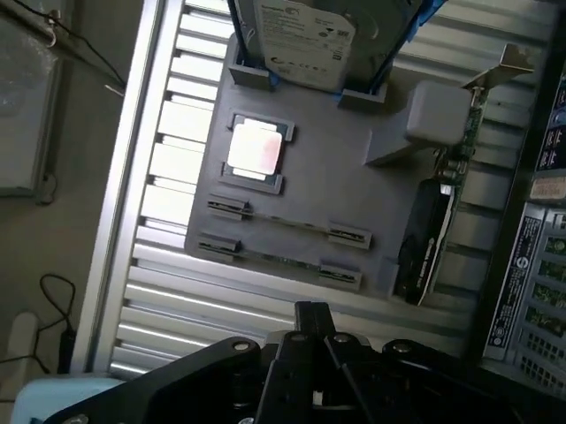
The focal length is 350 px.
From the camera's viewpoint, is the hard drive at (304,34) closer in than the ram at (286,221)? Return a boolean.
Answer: True
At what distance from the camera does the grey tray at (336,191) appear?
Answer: 0.314 meters
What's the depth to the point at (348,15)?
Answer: 0.189 meters
